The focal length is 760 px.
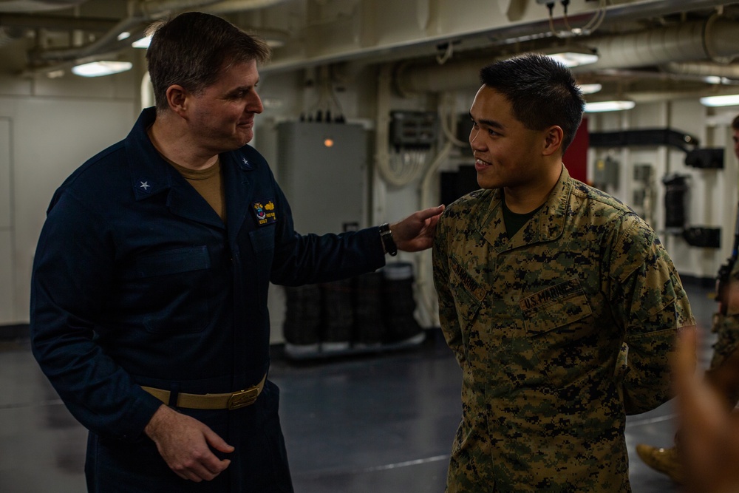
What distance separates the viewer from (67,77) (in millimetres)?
7828

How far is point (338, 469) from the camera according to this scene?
4.27 m

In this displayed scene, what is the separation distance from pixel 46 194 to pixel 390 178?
3.52 meters

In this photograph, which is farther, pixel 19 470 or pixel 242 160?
pixel 19 470

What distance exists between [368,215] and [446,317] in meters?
5.60

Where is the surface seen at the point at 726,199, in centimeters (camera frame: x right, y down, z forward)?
(524, -68, 1117)

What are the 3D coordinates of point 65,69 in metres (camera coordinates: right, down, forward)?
(-2.90, -1.69, 7.26)

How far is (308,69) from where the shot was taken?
7285 millimetres

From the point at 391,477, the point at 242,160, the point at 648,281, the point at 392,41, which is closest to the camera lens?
the point at 648,281

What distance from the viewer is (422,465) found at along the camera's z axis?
14.3ft

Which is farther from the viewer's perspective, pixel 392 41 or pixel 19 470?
pixel 392 41

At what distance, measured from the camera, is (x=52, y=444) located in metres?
4.66

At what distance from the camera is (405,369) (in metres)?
6.70

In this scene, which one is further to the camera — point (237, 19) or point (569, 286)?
point (237, 19)

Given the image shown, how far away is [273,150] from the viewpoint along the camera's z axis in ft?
23.1

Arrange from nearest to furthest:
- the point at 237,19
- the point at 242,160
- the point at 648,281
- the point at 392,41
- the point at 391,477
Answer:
the point at 648,281, the point at 242,160, the point at 391,477, the point at 392,41, the point at 237,19

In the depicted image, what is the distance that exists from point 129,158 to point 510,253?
0.97 m

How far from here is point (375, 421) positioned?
5.18 metres

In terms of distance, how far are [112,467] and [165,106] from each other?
899 millimetres

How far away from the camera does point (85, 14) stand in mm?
7172

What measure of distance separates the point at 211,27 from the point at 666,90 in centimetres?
1016

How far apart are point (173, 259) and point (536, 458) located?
39.0 inches

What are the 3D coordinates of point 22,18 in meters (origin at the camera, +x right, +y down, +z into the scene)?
(-2.70, -1.77, 5.93)
